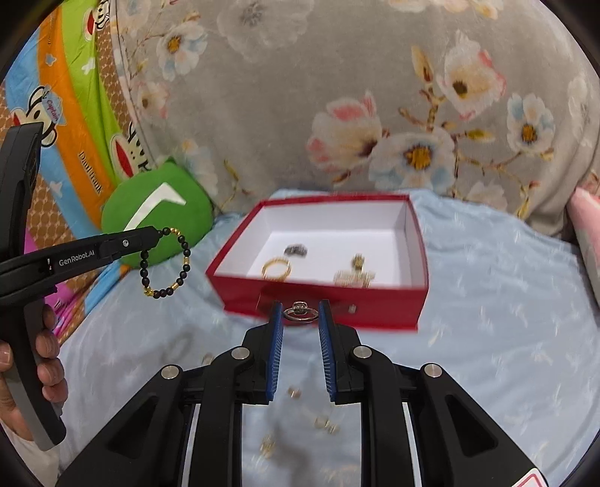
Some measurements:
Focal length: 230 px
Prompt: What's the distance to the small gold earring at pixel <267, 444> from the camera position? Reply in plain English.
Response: 19.5cm or so.

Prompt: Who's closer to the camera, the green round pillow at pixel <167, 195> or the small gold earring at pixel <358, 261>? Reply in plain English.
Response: The nearer one is the small gold earring.

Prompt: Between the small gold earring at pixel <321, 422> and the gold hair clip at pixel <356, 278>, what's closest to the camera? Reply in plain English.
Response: It looks like the small gold earring is nearer.

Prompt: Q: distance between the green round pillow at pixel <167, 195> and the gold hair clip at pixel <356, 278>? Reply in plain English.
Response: The distance is about 55.1cm.

